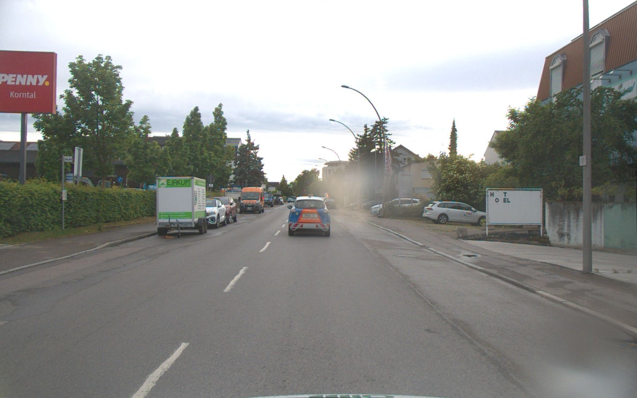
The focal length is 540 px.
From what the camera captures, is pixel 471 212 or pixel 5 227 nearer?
pixel 5 227

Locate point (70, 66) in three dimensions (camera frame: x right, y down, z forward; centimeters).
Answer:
(-1114, -542, 2354)

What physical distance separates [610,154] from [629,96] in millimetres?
5546

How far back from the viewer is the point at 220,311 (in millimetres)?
7201

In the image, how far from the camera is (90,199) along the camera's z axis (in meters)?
22.7

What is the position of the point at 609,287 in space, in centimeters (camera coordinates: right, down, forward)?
(518, 158, 971)

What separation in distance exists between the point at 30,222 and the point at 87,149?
7462 millimetres

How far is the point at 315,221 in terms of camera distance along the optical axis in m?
20.8

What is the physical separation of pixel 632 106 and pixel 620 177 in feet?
12.8

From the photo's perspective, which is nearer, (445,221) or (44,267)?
(44,267)

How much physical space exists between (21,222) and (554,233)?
19.9 meters

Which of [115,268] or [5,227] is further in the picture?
[5,227]

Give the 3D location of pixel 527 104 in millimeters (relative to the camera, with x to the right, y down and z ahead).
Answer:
(11595, -4970, 30550)

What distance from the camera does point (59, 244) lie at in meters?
16.4

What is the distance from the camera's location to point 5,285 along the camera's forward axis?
9727 mm

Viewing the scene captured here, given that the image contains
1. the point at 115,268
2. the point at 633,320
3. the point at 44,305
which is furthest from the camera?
the point at 115,268

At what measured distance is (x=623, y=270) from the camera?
12.7 metres

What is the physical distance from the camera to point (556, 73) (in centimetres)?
3496

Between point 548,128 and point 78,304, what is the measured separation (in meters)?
21.3

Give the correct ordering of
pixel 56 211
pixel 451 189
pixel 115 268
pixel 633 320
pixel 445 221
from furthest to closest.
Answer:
pixel 451 189 → pixel 445 221 → pixel 56 211 → pixel 115 268 → pixel 633 320

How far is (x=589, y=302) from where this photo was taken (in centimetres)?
842

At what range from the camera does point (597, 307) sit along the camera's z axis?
26.2ft

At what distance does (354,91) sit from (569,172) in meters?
22.3
